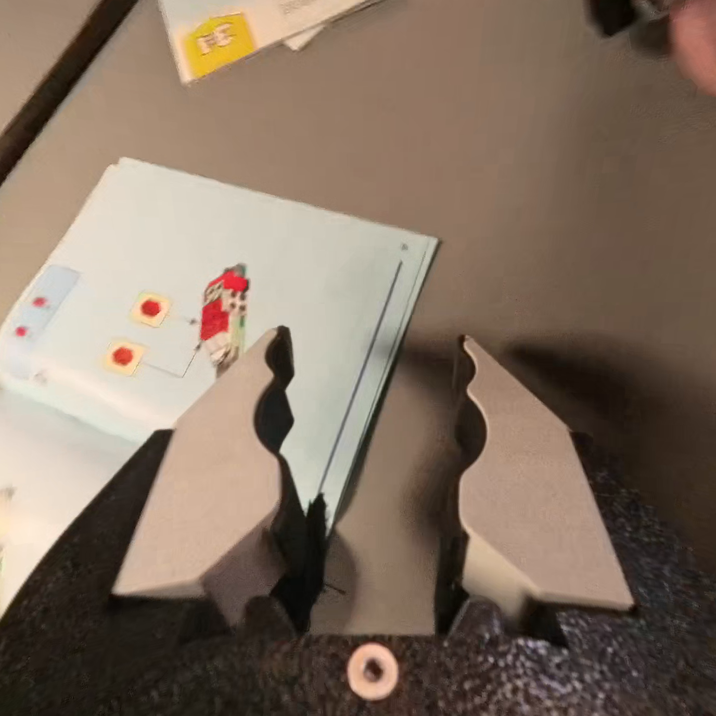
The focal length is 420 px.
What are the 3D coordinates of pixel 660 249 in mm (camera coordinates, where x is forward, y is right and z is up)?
(167, 121, 42)

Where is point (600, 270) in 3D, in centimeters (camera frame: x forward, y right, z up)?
(16.9, 9.8, 3.4)

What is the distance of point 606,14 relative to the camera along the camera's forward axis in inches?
6.67

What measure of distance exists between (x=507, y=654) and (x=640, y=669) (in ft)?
0.06

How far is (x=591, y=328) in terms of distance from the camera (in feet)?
0.54

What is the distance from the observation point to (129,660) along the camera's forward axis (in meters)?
0.05

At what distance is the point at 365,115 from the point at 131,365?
0.16m

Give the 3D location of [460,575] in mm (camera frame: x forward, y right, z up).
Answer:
(72, 18, -39)

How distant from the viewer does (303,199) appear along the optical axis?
20.2 centimetres

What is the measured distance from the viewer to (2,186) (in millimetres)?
238

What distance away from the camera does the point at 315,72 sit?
221mm

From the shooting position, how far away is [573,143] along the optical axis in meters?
0.19

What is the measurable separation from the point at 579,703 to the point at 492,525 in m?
0.03

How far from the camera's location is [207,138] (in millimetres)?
222

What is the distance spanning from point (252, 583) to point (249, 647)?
0.02 m

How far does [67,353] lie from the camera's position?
190 millimetres
